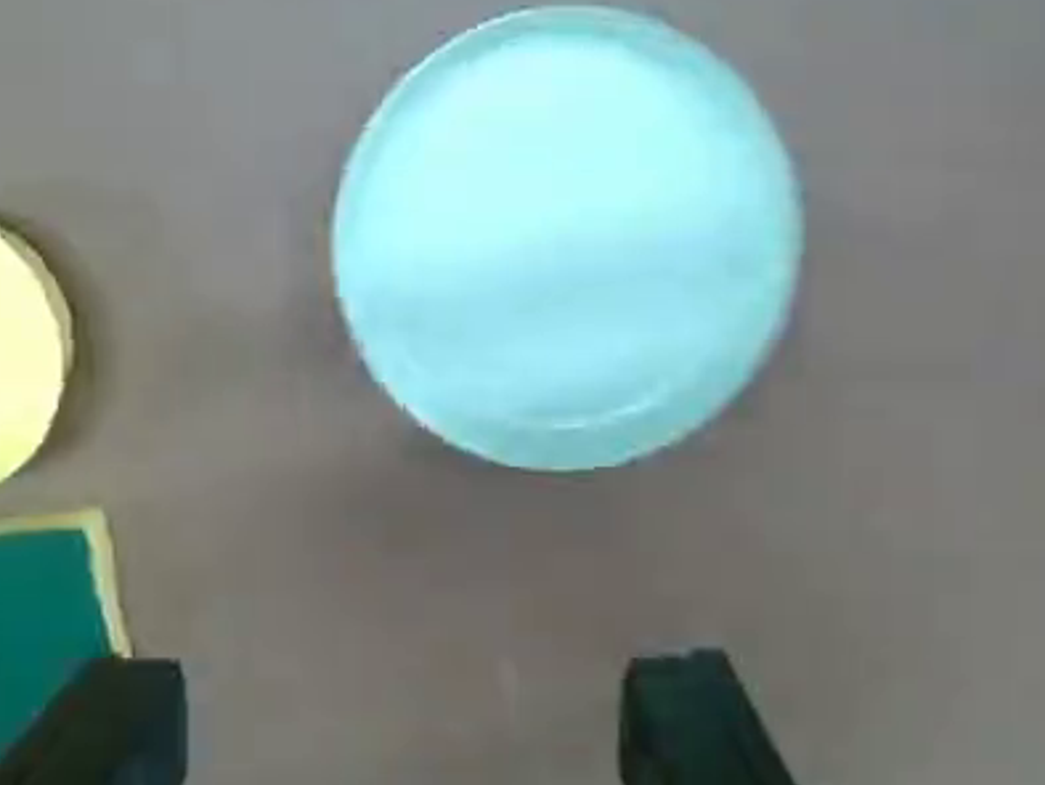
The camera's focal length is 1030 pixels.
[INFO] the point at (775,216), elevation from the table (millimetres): 16
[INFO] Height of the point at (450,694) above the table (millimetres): 0
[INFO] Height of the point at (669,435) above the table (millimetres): 16
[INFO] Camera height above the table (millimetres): 425
